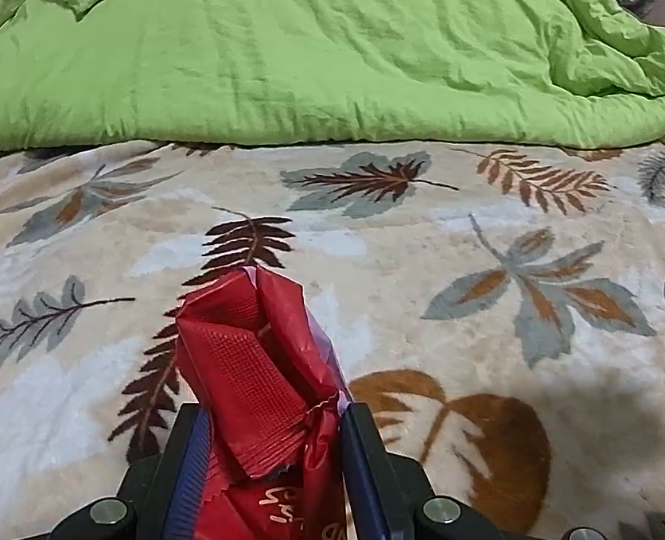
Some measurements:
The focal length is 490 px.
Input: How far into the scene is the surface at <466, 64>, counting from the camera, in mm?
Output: 570 millimetres.
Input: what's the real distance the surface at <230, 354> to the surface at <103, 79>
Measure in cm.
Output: 48.2 centimetres.
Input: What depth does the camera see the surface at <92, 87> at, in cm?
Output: 46.9 centimetres.
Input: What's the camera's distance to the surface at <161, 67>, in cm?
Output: 48.6 centimetres.
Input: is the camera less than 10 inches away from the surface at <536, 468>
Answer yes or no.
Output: Yes.
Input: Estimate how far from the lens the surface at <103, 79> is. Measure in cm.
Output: 47.2 centimetres.
